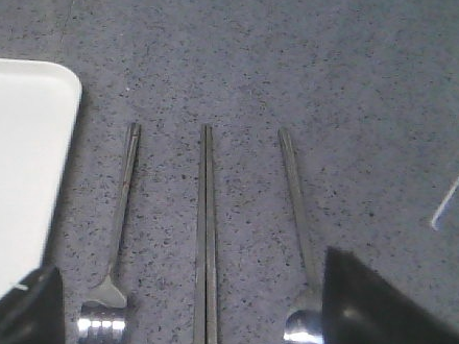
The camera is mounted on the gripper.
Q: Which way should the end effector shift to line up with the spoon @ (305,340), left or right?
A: right
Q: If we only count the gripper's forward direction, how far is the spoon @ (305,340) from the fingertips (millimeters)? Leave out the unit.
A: 131
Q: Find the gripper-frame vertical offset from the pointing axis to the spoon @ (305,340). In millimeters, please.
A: down by 119
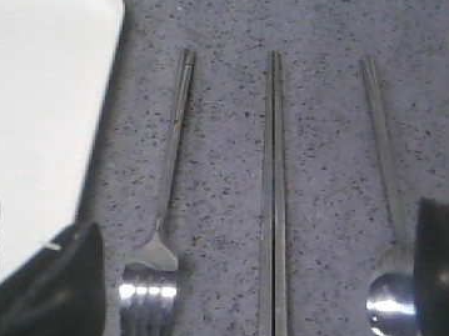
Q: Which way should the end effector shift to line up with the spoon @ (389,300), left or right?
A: right
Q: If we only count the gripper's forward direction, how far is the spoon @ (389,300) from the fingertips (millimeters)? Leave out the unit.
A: 135
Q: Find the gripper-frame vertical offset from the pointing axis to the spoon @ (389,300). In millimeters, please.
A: down by 117
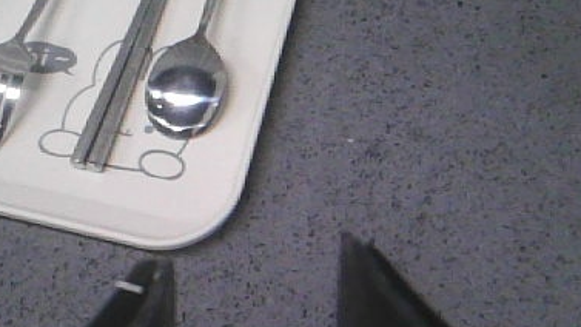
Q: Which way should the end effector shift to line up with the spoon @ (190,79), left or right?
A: left
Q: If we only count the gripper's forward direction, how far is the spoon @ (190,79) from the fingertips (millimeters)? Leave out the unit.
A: 237
